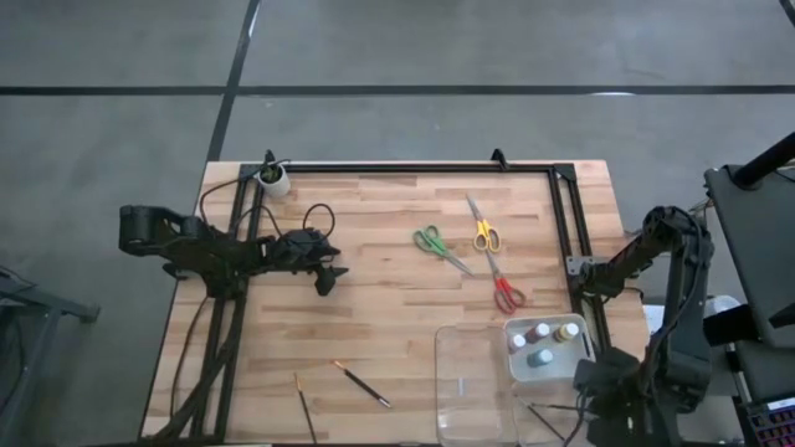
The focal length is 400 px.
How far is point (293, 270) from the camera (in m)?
0.961
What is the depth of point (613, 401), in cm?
65.8
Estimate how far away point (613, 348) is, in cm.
73.8
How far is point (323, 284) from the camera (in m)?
0.950
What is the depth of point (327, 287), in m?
0.956
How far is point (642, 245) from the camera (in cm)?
73.1
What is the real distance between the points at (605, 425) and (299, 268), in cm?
69.7
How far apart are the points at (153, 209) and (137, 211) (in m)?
0.029
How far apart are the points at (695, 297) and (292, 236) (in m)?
0.742
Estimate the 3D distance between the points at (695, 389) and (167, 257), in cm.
90.2
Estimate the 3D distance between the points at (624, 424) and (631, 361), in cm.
11.3
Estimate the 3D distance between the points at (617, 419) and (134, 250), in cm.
86.4
